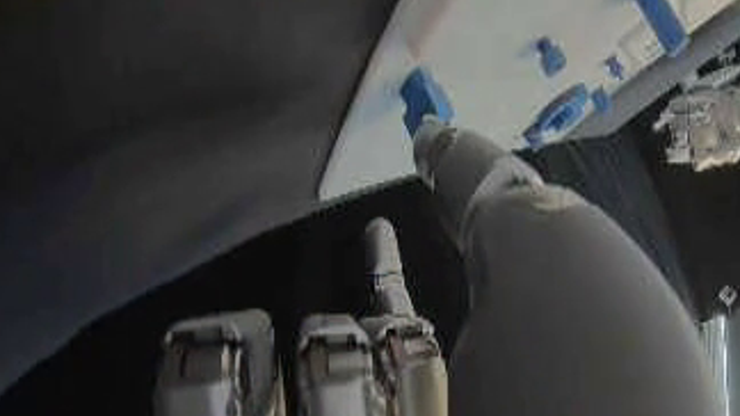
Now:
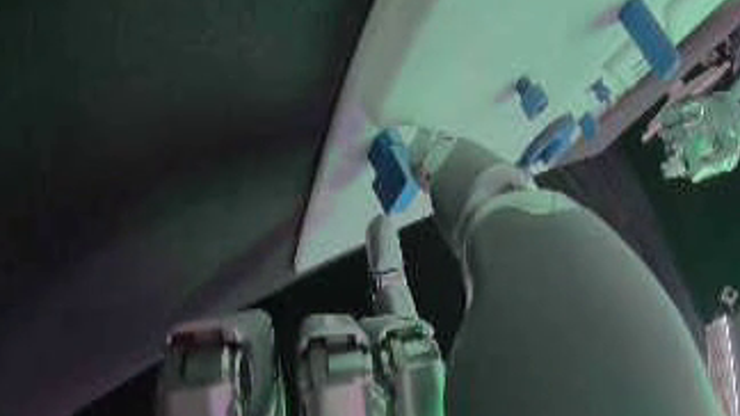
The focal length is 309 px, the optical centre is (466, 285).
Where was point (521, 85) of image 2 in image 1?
[542, 44]
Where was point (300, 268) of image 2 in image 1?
[325, 197]
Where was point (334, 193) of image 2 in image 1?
[366, 125]
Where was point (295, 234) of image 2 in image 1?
[323, 164]
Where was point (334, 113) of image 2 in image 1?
[375, 49]
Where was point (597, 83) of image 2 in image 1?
[611, 58]
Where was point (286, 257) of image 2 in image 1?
[311, 187]
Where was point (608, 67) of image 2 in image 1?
[623, 44]
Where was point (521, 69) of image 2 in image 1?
[543, 30]
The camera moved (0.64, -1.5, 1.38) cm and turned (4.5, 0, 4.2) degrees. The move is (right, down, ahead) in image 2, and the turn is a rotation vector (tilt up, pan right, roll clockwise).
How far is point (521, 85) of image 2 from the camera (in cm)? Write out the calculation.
Same point in image 1: (542, 44)
Lens distortion: too large to triangulate
Depth by eye: about 13.3 cm
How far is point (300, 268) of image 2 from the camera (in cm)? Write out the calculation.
Same point in image 1: (325, 197)
Lens distortion: too large to triangulate
Depth by eye: about 17.7 cm
